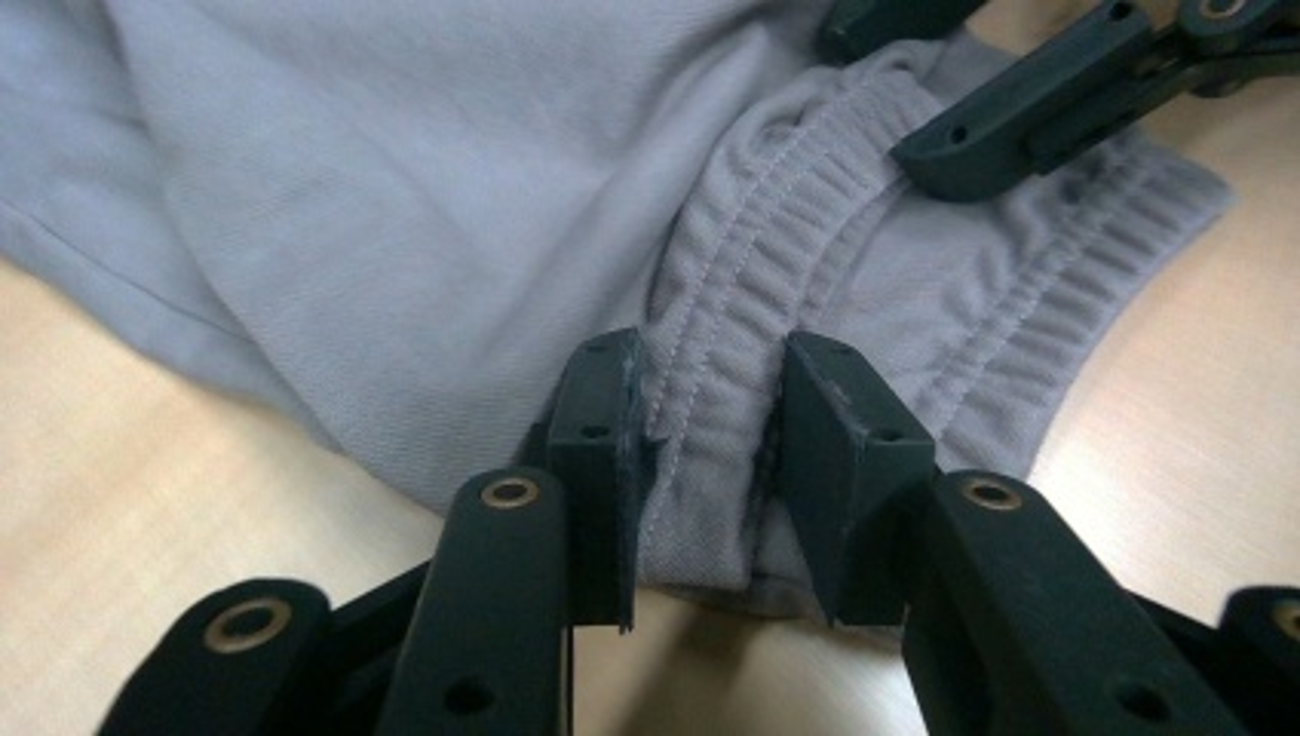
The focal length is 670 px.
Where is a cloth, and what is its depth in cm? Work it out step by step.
Location: (354, 194)
Edge pixels: (81, 300), (1123, 300)
Size in pixels = 1123 − 81 = 1042 px
Real size ≈ 17.5 cm
Distance = focal length × real size / size in pixels = 670 × 17.5 / 1042 = 11.3 cm
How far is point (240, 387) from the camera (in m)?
0.105
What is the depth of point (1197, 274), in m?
0.130
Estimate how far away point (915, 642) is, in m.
0.070
